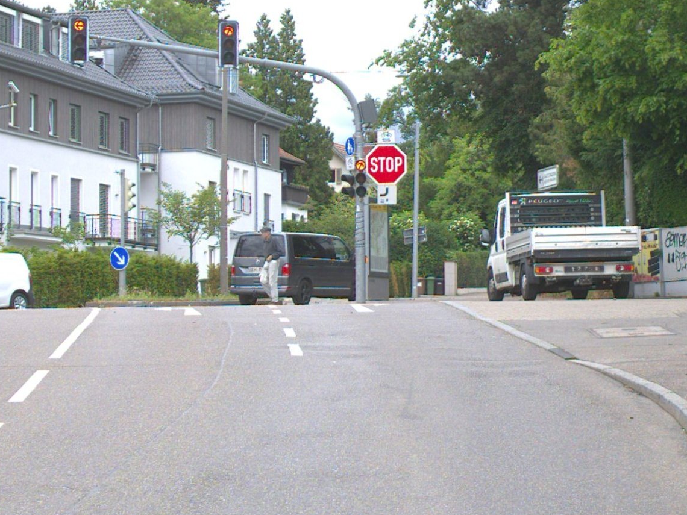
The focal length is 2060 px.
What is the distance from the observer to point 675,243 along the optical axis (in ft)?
140

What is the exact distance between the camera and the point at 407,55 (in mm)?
55788

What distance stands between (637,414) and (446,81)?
41611 millimetres

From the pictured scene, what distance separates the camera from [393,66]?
56.5 metres

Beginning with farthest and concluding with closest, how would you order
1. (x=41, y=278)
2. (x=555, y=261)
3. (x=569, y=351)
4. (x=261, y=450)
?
(x=41, y=278), (x=555, y=261), (x=569, y=351), (x=261, y=450)

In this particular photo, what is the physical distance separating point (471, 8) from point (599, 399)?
4080cm

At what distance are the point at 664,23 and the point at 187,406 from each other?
84.1 feet

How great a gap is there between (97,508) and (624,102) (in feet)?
101

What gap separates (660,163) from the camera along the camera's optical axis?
143 feet

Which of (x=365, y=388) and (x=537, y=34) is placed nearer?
(x=365, y=388)

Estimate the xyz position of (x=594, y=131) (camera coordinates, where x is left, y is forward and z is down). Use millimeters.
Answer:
(-5580, 45972, -2802)

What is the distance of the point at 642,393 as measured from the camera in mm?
17346

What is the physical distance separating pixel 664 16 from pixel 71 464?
28928 millimetres

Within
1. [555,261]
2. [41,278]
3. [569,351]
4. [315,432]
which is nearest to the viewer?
[315,432]

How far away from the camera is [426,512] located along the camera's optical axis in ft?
34.7

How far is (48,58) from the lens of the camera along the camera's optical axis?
7936 centimetres

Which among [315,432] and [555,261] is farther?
[555,261]

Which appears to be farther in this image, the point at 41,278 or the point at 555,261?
the point at 41,278

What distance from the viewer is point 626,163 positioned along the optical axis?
45.1 m

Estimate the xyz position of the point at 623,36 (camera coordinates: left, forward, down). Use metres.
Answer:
(-5.31, 39.15, -4.17)

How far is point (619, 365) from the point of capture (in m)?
19.7

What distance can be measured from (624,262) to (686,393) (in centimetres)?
2320

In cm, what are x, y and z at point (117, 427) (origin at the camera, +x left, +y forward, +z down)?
(157, 1433, 117)
